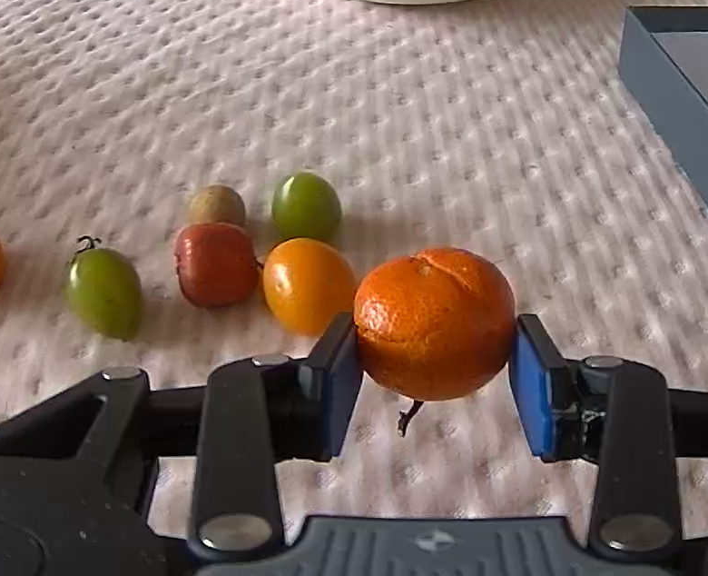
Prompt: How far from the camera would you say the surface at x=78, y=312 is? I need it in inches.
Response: 9 in

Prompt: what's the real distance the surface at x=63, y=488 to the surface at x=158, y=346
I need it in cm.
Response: 17 cm

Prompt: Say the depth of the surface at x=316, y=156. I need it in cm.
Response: 31 cm

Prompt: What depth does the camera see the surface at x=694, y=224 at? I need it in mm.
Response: 263 mm

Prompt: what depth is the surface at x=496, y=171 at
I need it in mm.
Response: 293 mm

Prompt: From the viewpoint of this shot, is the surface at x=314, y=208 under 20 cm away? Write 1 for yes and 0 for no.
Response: 0

